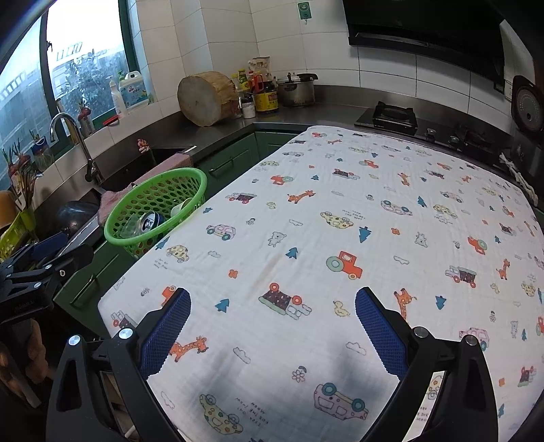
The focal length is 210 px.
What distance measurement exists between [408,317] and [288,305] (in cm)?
13.3

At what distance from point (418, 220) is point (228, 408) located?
0.346 m

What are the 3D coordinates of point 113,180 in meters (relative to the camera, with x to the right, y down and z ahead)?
(-0.727, -0.235, 0.739)

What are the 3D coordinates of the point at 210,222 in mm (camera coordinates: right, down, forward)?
(-100, -15, 334)

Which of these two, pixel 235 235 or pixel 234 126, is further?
pixel 234 126

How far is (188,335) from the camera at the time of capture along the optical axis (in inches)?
7.76

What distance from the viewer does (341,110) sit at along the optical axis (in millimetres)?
889

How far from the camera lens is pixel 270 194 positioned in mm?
369

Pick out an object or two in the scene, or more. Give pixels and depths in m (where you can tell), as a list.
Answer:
- green perforated basket (190, 179): 0.491 m
- cloth-covered table (340, 221): 0.292 m
- silver drink can (148, 221): 0.350 m
- paper cup (181, 206)

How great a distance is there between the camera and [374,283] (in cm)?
21.2

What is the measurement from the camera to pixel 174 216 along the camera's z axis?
339 millimetres

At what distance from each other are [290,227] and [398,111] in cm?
85.7

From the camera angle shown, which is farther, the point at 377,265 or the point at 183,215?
the point at 183,215

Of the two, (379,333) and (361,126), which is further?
(361,126)

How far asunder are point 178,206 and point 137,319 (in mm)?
348

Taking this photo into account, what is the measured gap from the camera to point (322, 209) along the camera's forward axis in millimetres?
317

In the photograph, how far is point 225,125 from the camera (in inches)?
35.09

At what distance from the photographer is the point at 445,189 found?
1.029 feet
